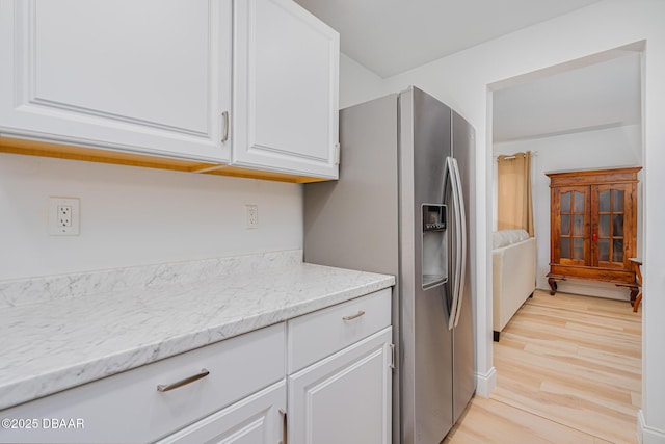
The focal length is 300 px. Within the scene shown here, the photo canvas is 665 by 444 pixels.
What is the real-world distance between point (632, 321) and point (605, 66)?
2.81m

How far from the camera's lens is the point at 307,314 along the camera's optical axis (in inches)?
39.6

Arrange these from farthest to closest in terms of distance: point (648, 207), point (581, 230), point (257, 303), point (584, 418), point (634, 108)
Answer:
1. point (581, 230)
2. point (634, 108)
3. point (584, 418)
4. point (648, 207)
5. point (257, 303)

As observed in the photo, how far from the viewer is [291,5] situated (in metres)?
1.31

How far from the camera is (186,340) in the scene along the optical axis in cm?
70

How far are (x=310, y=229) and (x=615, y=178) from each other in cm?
461

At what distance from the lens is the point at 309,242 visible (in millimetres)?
1812

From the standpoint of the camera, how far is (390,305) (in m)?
1.39

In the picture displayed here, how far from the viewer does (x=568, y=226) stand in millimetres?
4465

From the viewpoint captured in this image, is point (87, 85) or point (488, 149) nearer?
point (87, 85)

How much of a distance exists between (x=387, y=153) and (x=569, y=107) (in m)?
3.46

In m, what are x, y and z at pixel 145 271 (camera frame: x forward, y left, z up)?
(1.20, 0.74, -0.20)

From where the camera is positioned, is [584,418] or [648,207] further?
[584,418]

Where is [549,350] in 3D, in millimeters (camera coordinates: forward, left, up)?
(2727, -1948, -1158)

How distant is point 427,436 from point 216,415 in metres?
1.14

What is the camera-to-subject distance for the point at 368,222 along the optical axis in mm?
1497

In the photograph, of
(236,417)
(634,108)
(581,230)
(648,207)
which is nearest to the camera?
(236,417)

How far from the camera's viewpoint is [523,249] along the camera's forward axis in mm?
3766

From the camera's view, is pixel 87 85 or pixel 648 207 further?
pixel 648 207

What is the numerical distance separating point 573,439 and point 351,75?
2640 millimetres

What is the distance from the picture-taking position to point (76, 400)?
57 cm

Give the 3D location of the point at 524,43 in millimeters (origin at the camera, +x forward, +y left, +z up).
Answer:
(1913, -1209, 1127)

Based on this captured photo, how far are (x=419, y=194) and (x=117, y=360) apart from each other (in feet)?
3.96
